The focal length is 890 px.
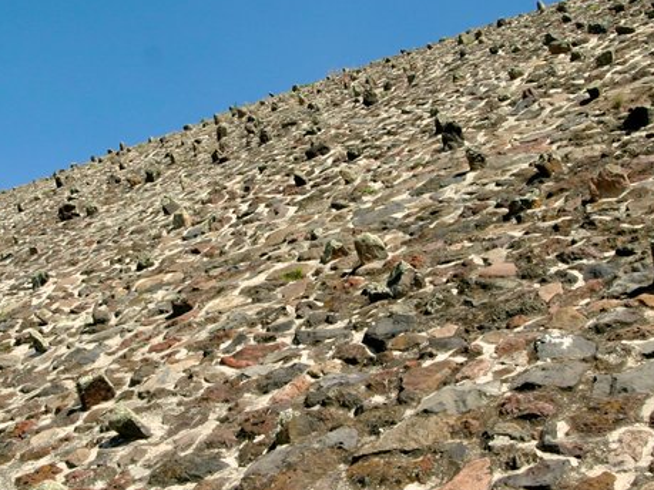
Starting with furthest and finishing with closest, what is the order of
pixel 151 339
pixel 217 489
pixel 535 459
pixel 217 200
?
pixel 217 200
pixel 151 339
pixel 217 489
pixel 535 459

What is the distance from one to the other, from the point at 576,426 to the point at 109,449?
12.8 ft

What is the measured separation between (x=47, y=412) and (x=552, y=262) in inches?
196

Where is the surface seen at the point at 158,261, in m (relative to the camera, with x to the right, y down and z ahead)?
(-2.51, 0.25, 13.20)

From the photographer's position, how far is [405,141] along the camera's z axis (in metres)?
14.5

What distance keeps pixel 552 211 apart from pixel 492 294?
1.78 metres

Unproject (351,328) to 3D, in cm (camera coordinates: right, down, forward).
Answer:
(21, 74, 794)

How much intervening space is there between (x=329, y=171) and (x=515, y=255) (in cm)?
659

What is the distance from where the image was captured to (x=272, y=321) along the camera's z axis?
8.90 m

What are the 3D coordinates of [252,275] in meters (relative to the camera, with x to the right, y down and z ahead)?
(-0.90, 0.37, 10.73)

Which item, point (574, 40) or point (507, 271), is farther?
point (574, 40)

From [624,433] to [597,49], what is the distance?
11.5 m

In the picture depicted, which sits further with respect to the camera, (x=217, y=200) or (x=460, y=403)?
(x=217, y=200)

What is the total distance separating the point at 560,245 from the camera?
8.00 m

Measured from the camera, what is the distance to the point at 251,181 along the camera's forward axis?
15.9 m

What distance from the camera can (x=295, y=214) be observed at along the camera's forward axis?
12861 mm

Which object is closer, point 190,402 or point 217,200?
point 190,402

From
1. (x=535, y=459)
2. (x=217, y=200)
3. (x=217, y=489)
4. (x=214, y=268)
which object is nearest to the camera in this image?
(x=535, y=459)

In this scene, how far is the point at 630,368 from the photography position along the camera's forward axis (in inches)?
223

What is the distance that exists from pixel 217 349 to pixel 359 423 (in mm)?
2803

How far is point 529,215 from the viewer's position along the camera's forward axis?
9025 mm

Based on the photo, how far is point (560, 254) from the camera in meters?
7.81

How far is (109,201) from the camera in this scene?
765 inches
